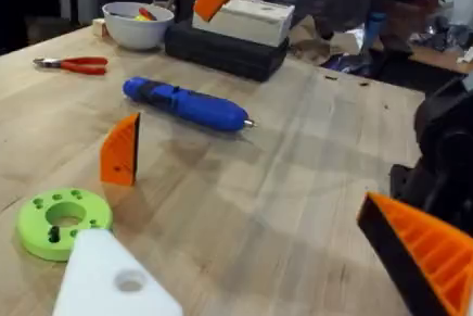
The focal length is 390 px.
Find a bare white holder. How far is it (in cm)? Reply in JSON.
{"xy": [107, 302], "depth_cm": 12.4}
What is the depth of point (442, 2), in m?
1.676
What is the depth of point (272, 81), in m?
0.800
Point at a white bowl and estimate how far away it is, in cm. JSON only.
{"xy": [137, 24], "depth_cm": 79.6}
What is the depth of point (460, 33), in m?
1.648
